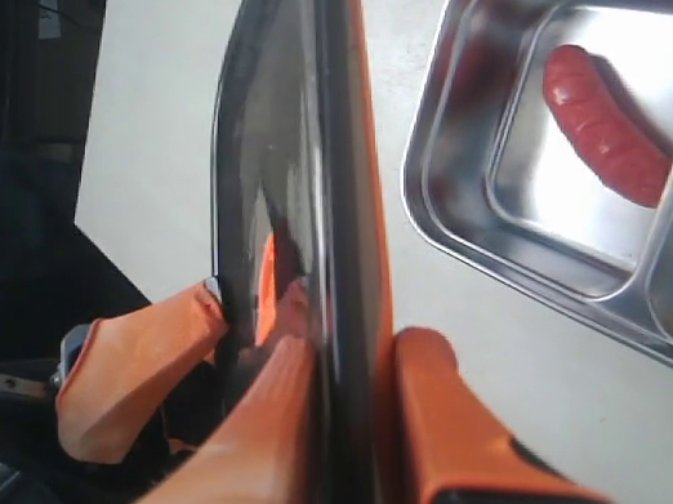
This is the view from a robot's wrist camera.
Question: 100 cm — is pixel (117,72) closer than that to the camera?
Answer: Yes.

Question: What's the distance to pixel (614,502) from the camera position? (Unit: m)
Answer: Somewhere near 0.321 m.

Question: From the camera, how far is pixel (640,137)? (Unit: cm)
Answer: 28.3 cm.

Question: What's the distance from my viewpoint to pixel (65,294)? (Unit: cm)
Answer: That's 112.7 cm.

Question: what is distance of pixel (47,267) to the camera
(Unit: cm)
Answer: Its depth is about 111.7 cm.

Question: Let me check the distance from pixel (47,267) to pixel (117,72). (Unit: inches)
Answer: Around 18.7 in.

